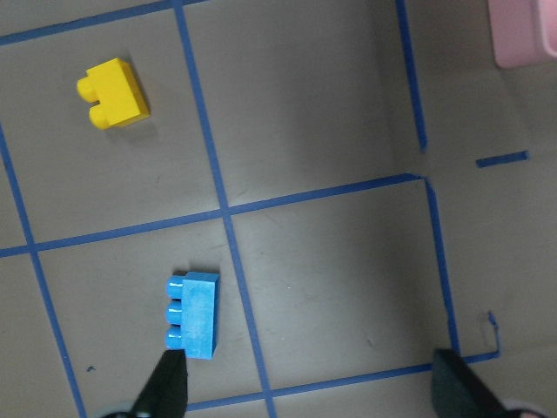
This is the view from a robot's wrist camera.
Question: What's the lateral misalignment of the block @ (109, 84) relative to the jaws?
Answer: Approximately 0.197 m to the left.

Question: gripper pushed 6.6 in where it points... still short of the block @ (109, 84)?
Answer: Yes.

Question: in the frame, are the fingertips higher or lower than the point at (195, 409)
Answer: The fingertips are higher in the frame.

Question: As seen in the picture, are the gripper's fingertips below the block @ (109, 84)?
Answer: Yes.

